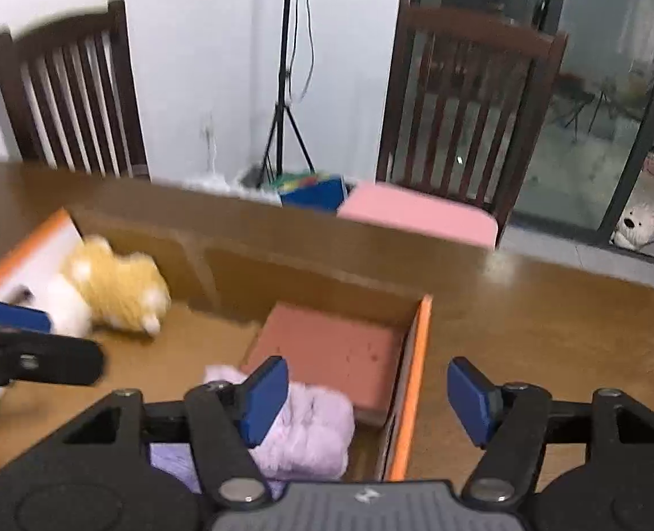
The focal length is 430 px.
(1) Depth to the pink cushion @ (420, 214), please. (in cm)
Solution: about 98.6 cm
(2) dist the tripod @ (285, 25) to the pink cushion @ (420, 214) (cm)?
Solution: about 91.0 cm
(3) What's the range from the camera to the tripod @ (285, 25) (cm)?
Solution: about 135.0 cm
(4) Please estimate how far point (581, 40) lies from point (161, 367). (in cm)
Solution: about 184.6 cm
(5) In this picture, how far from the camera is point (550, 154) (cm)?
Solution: about 171.0 cm
